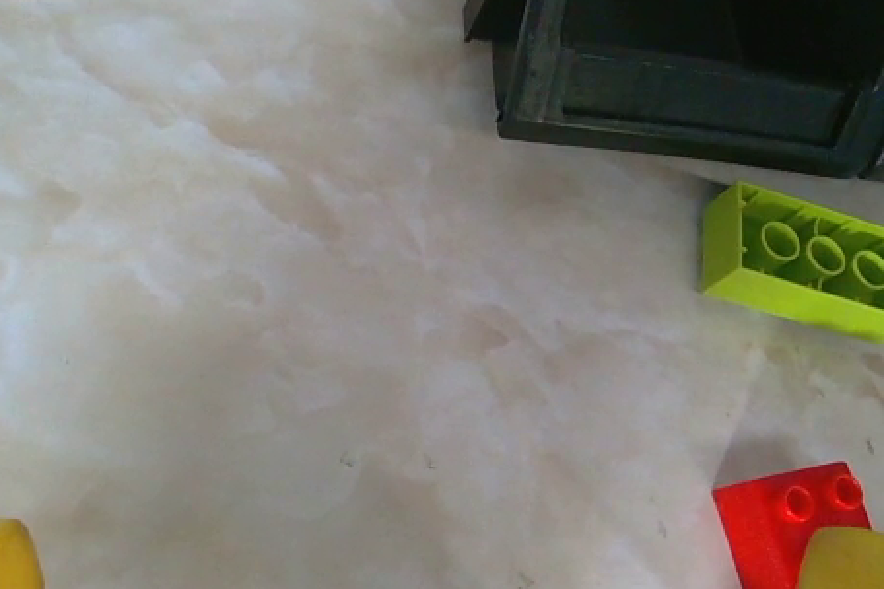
Q: If you scatter-plot the objects' pixel coordinates on matplotlib's default y-up axes without inverting them, which of the green brick at column 811, row 261 or the red brick at column 776, row 551 is plotted lower? Answer in JSON.
A: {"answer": "the green brick"}
Q: Would shoving the red brick at column 776, row 551 leftward bring it closer to the middle of the picture? Answer in JSON.
A: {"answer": "yes"}
